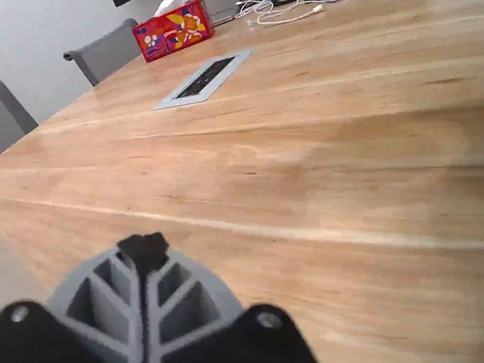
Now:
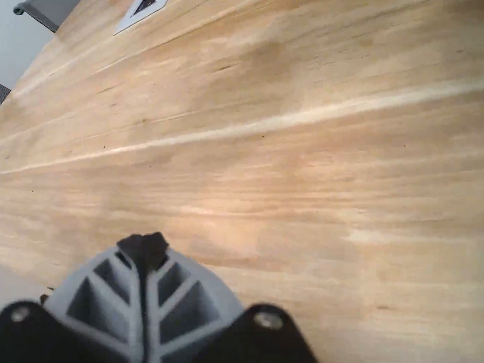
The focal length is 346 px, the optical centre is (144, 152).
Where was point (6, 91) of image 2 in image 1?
[34, 125]
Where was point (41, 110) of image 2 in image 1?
[69, 154]
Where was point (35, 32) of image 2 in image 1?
[74, 80]
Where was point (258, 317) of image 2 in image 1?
on the gripper
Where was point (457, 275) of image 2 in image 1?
out of view
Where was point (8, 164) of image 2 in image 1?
[24, 193]
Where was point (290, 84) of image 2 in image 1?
[304, 204]
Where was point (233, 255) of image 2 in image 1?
hidden
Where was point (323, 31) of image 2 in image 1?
[339, 169]
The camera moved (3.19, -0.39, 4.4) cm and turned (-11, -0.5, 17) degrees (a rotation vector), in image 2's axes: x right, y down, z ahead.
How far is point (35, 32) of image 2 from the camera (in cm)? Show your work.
Same point in image 1: (74, 80)
Lens distortion: small
Without the rotation = (74, 80) rotated by (11, 0.5, -17) degrees = (44, 33)
Shift in x = 44 - 35 = 9 px, too small to triangulate
Depth by eye: about 224.2 cm
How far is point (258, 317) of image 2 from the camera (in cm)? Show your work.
Same point in image 1: it moves with the camera, so can't triangulate
Depth by eye: about 7.4 cm
